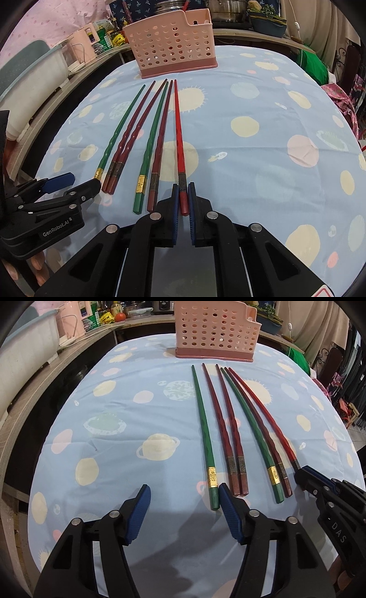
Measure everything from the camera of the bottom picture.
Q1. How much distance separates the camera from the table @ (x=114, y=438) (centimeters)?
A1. 15.1cm

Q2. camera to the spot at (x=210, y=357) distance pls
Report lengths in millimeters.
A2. 249mm

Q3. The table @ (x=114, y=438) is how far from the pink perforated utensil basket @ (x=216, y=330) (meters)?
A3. 0.267m

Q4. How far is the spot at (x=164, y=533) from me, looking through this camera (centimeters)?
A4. 10.4cm

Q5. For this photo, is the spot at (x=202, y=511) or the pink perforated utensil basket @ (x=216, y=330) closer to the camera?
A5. the spot at (x=202, y=511)

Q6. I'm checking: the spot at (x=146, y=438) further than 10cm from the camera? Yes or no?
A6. yes

